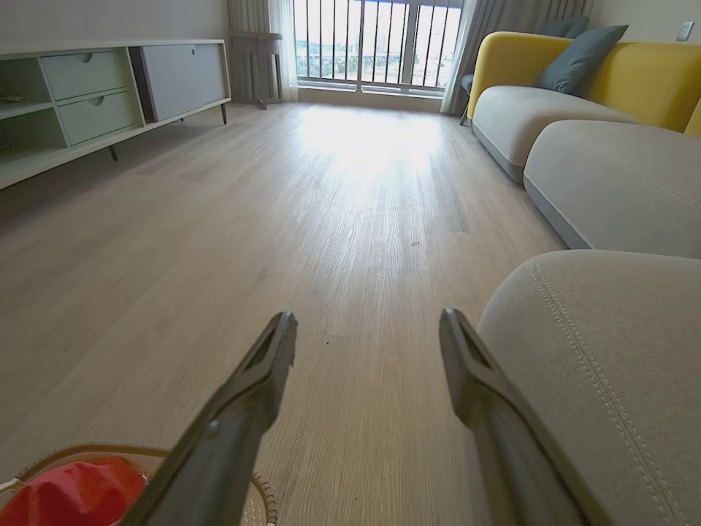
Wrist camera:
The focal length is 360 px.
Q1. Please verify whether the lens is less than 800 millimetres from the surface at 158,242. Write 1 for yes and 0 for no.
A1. 0

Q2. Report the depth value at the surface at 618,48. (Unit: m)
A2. ~1.76 metres.

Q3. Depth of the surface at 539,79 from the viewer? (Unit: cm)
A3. ~225 centimetres.

